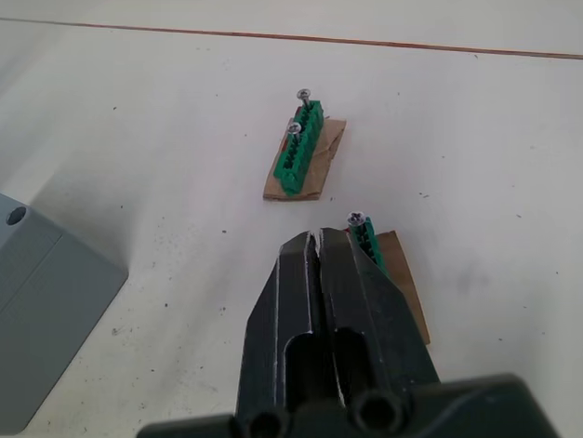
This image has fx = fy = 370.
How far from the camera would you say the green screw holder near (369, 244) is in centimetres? Approx. 13.0 centimeters.
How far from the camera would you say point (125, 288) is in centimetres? Approx. 15.9 centimeters.
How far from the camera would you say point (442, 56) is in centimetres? Approx. 18.7 centimeters.
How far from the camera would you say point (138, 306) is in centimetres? Approx. 15.2 centimeters.
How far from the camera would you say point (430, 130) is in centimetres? Approx. 16.4 centimeters.
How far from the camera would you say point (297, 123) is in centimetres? Approx. 16.2 centimeters.
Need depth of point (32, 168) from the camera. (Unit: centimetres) Approx. 21.7 centimeters.
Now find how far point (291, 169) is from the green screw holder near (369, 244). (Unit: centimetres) Approx. 4.8 centimeters.
